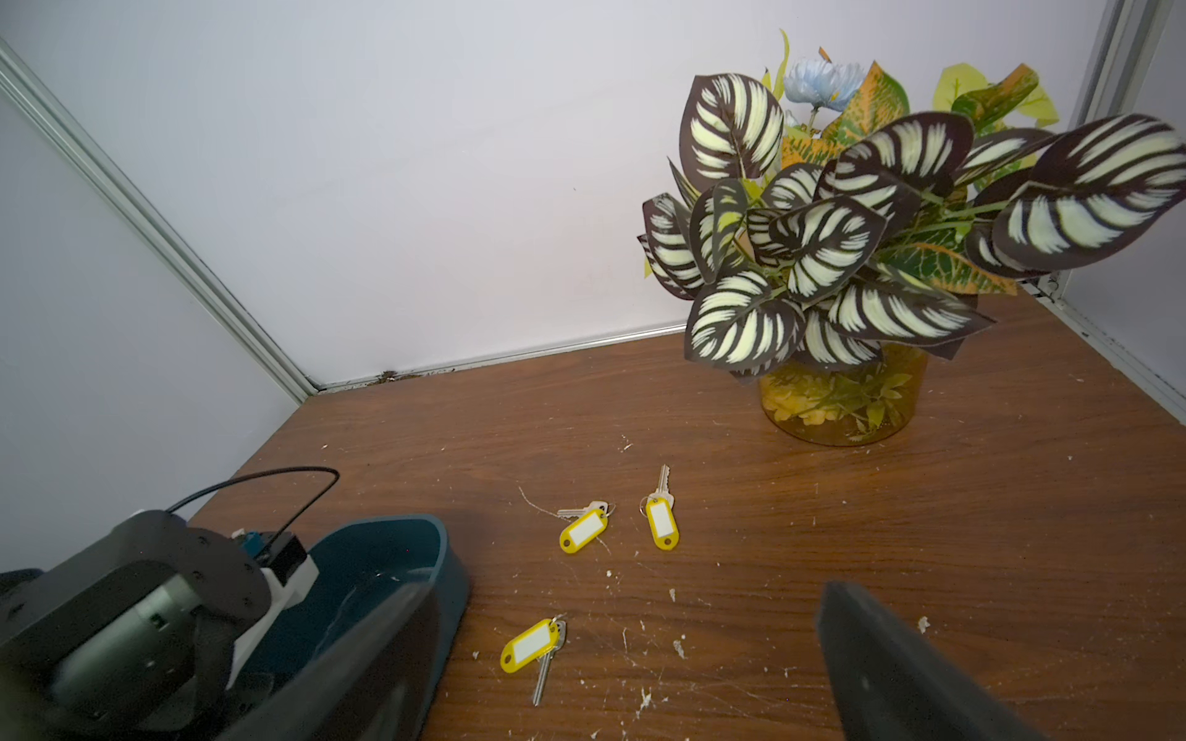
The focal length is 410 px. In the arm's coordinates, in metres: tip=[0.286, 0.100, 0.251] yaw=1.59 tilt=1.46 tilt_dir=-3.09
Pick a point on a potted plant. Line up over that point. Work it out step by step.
Potted plant: at (834, 257)
Where the gripper would land: below the picture
Error right in the picture ~ 0.103 m
Error up in the picture ~ 0.144 m
Picture right, in the arm's axes = (cos(yaw), sin(yaw)) = (cos(1.59), sin(1.59)) = (-0.019, 1.000)
Picture up, in the arm's axes = (-sin(yaw), cos(yaw)) = (-1.000, -0.019)
Move = error right * picture right + error up * picture up = 0.103 * (-0.019, 1.000) + 0.144 * (-1.000, -0.019) = (-0.146, 0.100) m
New position = tip + move = (0.286, 0.100) + (-0.146, 0.100) = (0.140, 0.200) m
Distance to move = sqrt((-0.146)**2 + 0.100**2) = 0.177 m
Already lined up (within 0.02 m)? 0.177 >= 0.02, so no
